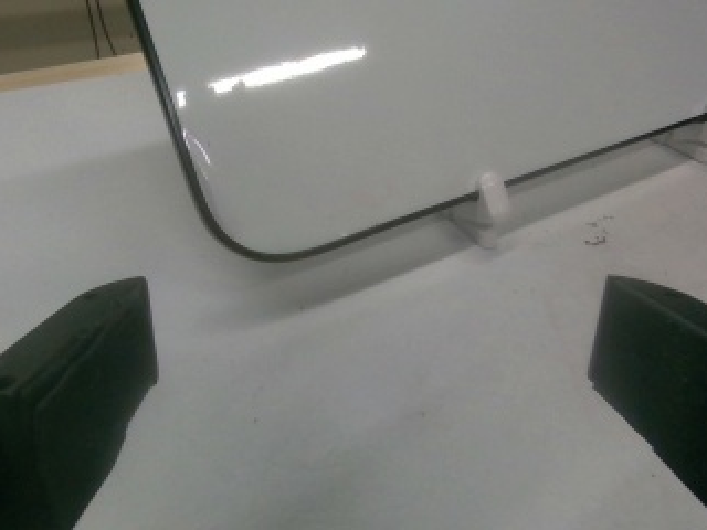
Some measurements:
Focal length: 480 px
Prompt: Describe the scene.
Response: A glossy white panel with a dark edge and a rounded corner is held up by small white supports against a pale surface. Bright light reflects off the panel, and a few small dark marks show on the surface. Two dark gripper fingers reach in from the left and right.

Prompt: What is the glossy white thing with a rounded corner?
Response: It looks like a whiteboard.

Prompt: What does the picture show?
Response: A gripper's view of a shiny white board with a dark edge, held by small white clips over a pale surface.

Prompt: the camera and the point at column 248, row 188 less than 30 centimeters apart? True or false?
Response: true

